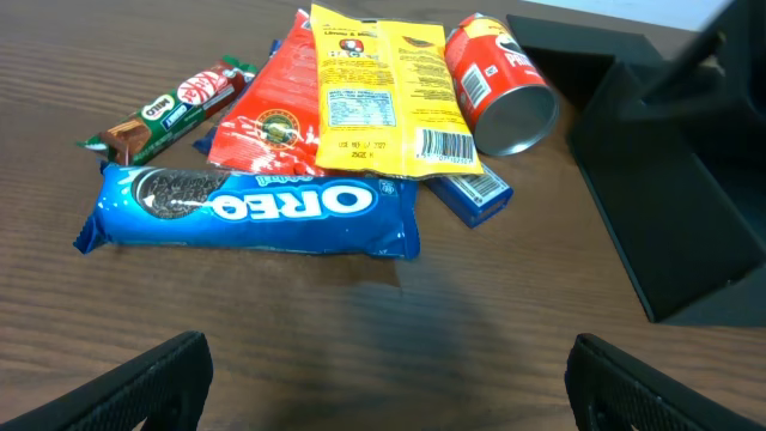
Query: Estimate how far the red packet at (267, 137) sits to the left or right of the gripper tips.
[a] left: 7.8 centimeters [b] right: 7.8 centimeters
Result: a
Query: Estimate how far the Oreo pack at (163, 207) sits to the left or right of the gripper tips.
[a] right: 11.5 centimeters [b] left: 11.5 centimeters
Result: b
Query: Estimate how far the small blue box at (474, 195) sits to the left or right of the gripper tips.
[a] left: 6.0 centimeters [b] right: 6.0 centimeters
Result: b
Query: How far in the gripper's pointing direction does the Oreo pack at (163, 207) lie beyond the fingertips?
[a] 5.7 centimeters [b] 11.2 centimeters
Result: b
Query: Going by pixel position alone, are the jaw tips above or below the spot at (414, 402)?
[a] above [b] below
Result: a
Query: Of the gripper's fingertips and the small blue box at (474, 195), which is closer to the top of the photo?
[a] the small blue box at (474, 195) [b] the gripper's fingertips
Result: a
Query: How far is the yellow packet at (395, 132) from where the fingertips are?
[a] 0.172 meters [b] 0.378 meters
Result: a
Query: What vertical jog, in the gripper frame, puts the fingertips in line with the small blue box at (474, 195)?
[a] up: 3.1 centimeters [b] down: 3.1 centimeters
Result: b
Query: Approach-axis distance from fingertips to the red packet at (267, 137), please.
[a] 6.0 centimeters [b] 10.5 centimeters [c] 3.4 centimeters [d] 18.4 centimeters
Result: d
